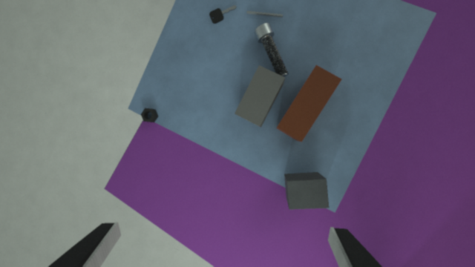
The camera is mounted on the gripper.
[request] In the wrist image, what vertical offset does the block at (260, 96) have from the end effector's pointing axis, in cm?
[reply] up by 0.5 centimetres
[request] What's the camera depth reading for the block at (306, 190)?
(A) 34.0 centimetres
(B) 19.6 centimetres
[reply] A
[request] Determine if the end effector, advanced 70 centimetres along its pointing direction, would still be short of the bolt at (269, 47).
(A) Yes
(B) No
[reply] B
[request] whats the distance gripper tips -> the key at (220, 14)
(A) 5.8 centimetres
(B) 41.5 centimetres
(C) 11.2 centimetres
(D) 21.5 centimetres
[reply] B
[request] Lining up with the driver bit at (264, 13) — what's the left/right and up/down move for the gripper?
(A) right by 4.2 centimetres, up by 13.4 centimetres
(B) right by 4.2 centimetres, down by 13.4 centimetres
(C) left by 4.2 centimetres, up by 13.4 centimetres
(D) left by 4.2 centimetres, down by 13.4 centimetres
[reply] A
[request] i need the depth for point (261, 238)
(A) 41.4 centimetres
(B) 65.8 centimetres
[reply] A
